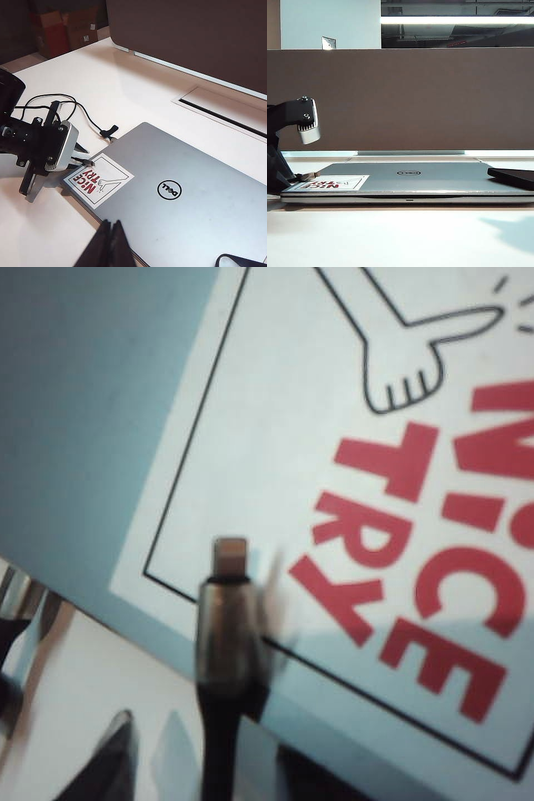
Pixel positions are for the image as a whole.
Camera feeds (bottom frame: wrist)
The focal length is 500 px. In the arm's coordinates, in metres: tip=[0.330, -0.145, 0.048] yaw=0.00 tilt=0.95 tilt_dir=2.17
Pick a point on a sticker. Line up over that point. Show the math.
Sticker: at (423, 478)
Where the gripper would land: (257, 729)
Offset right in the image ≈ 0.043 m
Offset up in the image ≈ 0.043 m
Image right, in the arm's axes = (cos(yaw), sin(yaw)) = (cos(0.00), sin(0.00)) = (1.000, 0.000)
Image up, in the arm's axes = (-sin(yaw), cos(yaw)) = (0.000, 1.000)
Move = offset right · image right + offset up · image up = 0.043 · (1.000, 0.000) + 0.043 · (0.000, 1.000) = (0.043, 0.043) m
Target = tip + move = (0.330, -0.145) + (0.043, 0.043) = (0.373, -0.102) m
Distance to move = √(0.043² + 0.043²) = 0.061 m
Lined up to begin with (within 0.02 m)? 0.061 ≥ 0.02, so no
